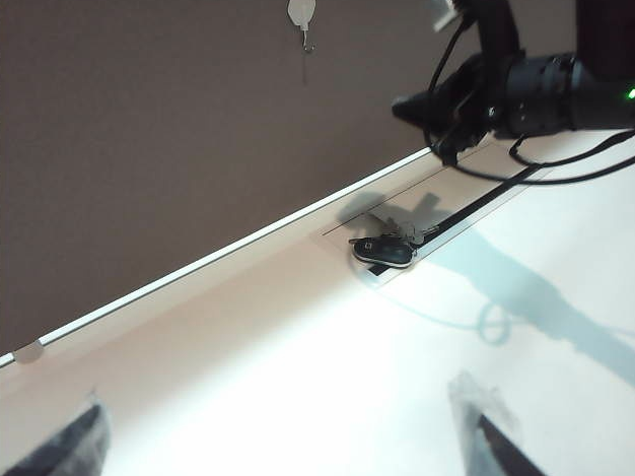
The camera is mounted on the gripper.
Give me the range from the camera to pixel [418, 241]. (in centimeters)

56.1 cm

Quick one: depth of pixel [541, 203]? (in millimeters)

626 mm

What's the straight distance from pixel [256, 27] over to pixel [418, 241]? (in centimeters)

30.3 cm

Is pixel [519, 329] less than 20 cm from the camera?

Nope

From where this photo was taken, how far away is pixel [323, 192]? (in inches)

22.8 in

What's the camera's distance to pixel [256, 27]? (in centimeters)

39.6 cm

